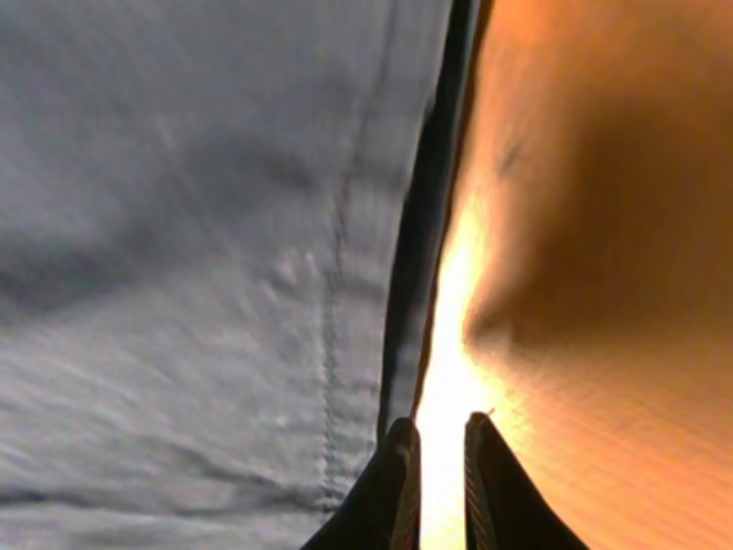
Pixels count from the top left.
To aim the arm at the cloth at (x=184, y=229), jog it 0.059 m to the left and 0.033 m up.
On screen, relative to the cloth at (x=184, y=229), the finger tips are lower.
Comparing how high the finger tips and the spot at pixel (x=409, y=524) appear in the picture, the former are higher.
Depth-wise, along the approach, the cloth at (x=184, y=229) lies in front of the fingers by 0.036 m.
